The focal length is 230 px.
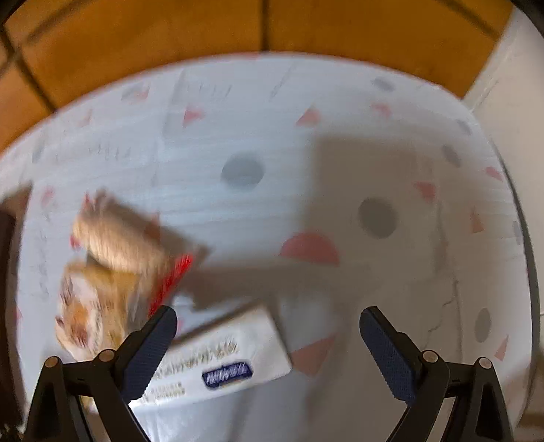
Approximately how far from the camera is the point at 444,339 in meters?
0.114

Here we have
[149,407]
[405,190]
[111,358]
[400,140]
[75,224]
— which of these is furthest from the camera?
[400,140]

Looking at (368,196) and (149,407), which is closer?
(149,407)

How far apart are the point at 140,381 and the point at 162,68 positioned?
0.329m

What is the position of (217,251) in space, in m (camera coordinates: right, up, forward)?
(-0.033, -0.019, 0.136)

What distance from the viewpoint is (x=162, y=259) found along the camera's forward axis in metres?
0.116

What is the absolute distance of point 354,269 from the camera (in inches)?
5.28

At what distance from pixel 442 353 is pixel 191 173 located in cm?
23.2

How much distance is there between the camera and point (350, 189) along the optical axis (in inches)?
6.15

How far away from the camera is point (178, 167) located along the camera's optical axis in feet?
0.523

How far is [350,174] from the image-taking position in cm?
16.1

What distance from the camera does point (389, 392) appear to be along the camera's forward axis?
0.333ft

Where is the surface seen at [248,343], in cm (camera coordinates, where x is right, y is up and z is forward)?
(-1.3, -6.8, 11.5)

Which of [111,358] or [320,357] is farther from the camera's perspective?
[320,357]

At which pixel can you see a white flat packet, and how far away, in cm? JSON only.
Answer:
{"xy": [229, 364], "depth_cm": 10.9}

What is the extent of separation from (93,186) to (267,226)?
0.159 m

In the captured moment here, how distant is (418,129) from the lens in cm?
19.1

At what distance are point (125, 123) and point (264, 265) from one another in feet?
0.655
